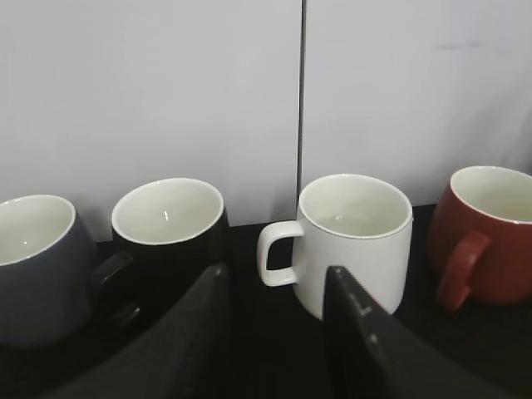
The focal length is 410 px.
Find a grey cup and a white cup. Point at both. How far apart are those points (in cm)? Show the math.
Grey cup: at (37, 265), depth: about 26.2 cm
White cup: at (353, 242), depth: about 26.3 cm
Gap in the image plane: about 20.2 cm
Depth gap = 26.3 - 26.2 = 0.1 cm
Straight-line distance = sqrt(gap in the image plane^2 + depth gap^2) = sqrt(20.2^2 + 0.1^2) = 20.2 cm
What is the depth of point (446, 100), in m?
0.372
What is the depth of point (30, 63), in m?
0.299
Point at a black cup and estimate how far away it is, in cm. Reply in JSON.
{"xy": [169, 218], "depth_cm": 33.9}
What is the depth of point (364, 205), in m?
0.336
